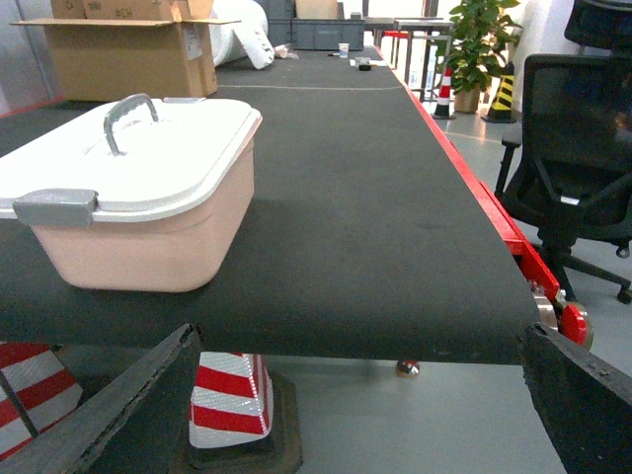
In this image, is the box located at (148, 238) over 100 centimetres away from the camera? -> no
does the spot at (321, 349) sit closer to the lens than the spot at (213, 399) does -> yes
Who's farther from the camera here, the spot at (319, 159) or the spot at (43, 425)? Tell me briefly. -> Probably the spot at (43, 425).
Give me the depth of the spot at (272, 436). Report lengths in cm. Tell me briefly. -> Maybe 109.3 centimetres.
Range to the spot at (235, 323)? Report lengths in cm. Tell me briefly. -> 46.0 centimetres from the camera.
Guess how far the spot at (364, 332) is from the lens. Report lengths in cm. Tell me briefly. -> Close to 45.7 centimetres.
